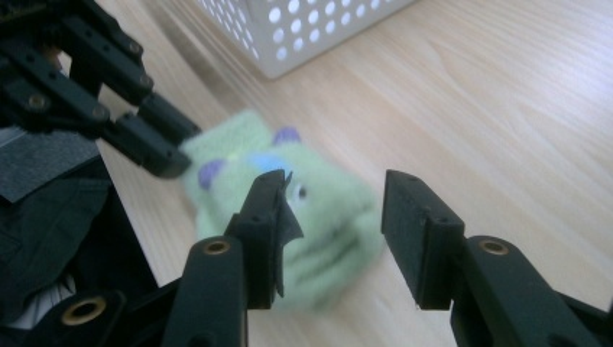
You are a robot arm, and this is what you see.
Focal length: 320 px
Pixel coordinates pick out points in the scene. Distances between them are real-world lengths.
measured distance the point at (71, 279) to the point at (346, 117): 27 cm
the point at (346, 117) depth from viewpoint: 22 cm
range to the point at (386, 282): 16 cm
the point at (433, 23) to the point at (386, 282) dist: 22 cm
